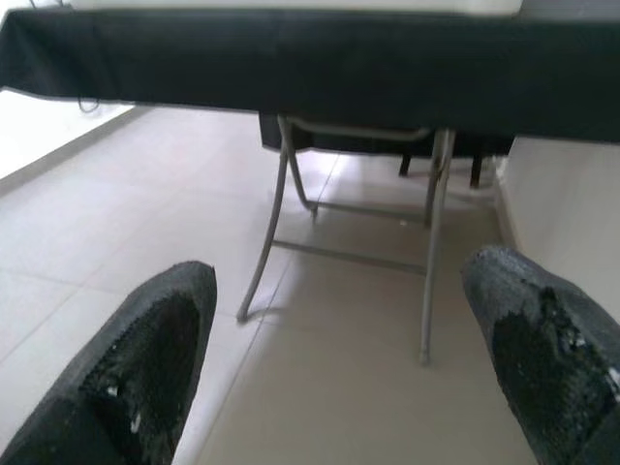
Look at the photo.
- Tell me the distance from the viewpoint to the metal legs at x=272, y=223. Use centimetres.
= 109
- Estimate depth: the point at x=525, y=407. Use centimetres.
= 8
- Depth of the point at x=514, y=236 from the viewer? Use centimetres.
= 109
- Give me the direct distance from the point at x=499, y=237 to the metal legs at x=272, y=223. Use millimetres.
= 707
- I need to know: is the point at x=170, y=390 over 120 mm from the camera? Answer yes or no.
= no
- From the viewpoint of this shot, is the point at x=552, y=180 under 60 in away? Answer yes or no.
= yes
